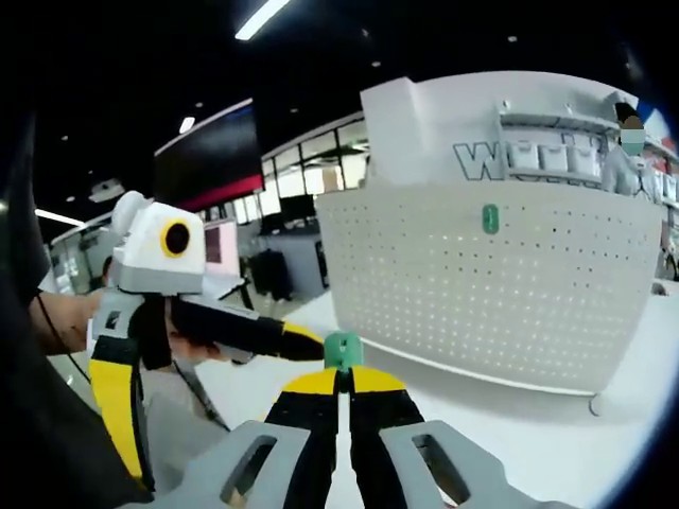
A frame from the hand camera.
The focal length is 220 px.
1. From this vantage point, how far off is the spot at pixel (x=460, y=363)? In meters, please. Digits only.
0.380
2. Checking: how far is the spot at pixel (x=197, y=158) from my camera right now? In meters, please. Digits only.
0.634
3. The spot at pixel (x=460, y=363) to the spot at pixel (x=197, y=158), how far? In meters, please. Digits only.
1.006
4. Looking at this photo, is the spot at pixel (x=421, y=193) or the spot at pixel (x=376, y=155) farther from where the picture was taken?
spot at pixel (x=376, y=155)
